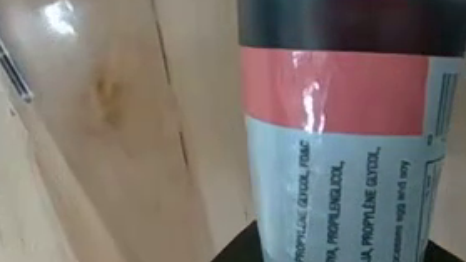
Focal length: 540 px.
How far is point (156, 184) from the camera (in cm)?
13.2
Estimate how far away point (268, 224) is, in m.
0.069
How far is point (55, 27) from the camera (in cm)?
11.9
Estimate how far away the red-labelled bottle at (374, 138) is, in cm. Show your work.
Physical span ≈ 2.4 cm
Opposite edges: (248, 138), (445, 138)
Span in pixels = 445 - 248 = 197 px
Depth = focal length × physical span / span in pixels = 540 × 2.4 / 197 = 6.6 cm
